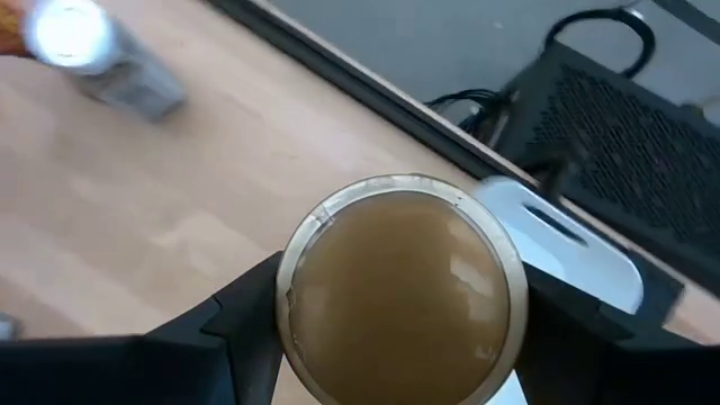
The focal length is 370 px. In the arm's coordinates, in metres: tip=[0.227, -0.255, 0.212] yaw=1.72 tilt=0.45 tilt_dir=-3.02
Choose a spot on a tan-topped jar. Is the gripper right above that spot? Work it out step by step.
Tan-topped jar: at (399, 295)
Spot straight below the gripper: (397, 266)
Gap right in the picture ≈ -0.003 m
Gap up in the picture ≈ -0.005 m
Picture right, in the arm's axes = (cos(yaw), sin(yaw)) = (cos(1.72), sin(1.72)) = (-0.149, 0.989)
Picture up, in the arm's axes = (-sin(yaw), cos(yaw)) = (-0.989, -0.149)
Move = gap right × picture right + gap up × picture up = -0.003 × (-0.149, 0.989) + (-0.005) × (-0.989, -0.149) = (0.005, -0.002) m
Goal = tip + move = (0.227, -0.255) + (0.005, -0.002) = (0.232, -0.257) m
Distance to move = √(0.005² + (-0.002)²) = 0.005 m
Lined up (within 0.02 m)? 0.005 < 0.02, so yes
